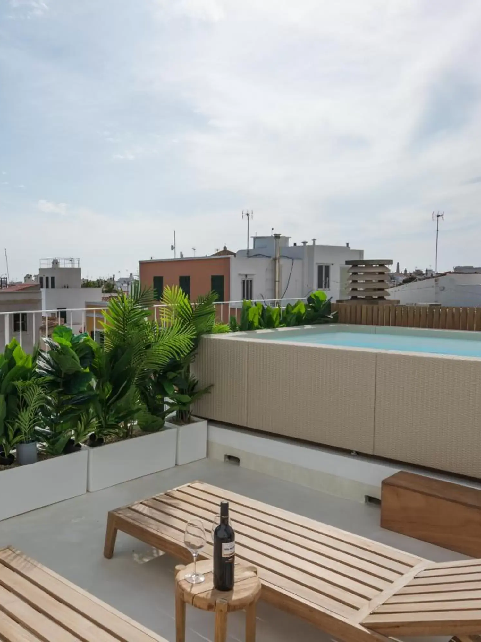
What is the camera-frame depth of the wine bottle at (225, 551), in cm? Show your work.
Edges: (224, 501), (224, 591)
Actual size across the view ≈ 31.7 cm
Size in the image = 591 - 501 = 90 px
Focal length ≈ 600 px
Distance = focal length * actual size / size in the image = 600 * 31.7 / 90 = 211.3 cm
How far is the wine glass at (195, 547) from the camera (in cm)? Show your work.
Edges: (195, 518), (194, 584)
Actual size across the view ≈ 23.3 cm
Size in the image = sqrt((195 - 194)^2 + (584 - 518)^2) = 66 px
Distance = focal length * actual size / size in the image = 600 * 23.3 / 66 = 211.8 cm
